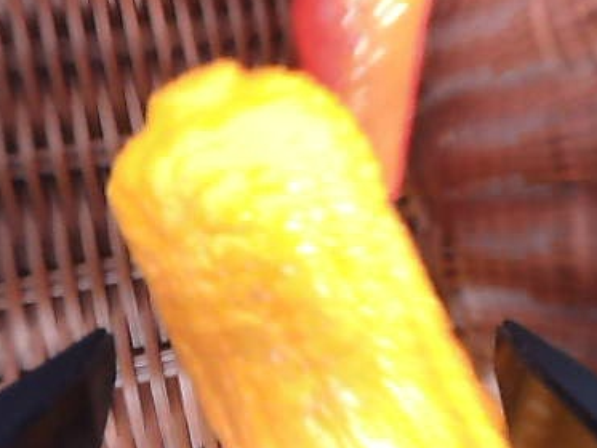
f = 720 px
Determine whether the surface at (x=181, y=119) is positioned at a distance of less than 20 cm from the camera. yep
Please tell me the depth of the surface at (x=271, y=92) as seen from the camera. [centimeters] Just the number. 11.3
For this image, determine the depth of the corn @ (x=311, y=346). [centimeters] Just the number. 11.4
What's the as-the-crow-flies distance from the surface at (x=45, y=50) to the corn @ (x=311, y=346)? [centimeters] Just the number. 8.8
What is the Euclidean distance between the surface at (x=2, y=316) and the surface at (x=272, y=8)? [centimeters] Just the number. 8.8
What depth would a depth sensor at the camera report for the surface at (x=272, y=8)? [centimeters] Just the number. 16.1
